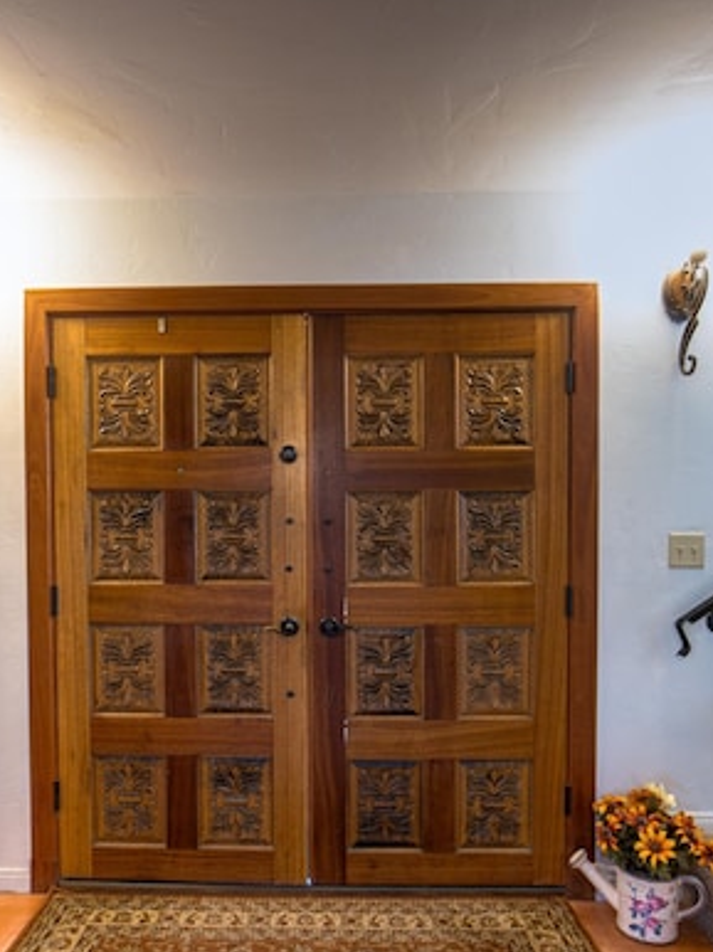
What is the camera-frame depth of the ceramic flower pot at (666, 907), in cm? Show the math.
Opposite edges: (615, 900), (708, 900)
Physical size across the line of sight: about 29.1 cm
Size in pixels = 708 - 615 = 93 px
Focal length: about 630 px
Distance = focal length * physical size / size in pixels = 630 * 29.1 / 93 = 197.1 cm
